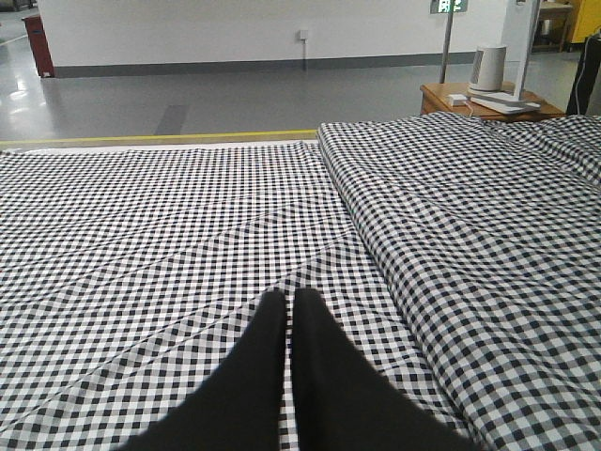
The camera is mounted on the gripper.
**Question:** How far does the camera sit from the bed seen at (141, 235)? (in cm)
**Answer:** 100.3 cm

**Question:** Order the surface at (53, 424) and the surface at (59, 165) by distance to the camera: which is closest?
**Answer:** the surface at (53, 424)

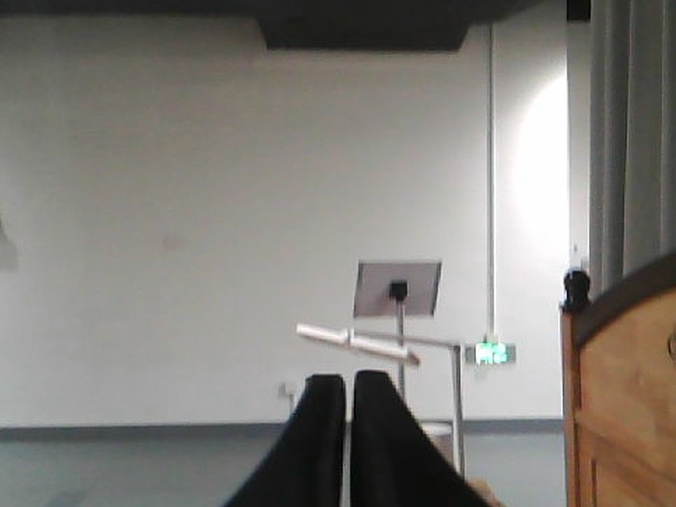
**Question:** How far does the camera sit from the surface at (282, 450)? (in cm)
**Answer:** 8.4 cm

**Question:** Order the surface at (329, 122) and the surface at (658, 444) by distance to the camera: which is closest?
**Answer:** the surface at (658, 444)

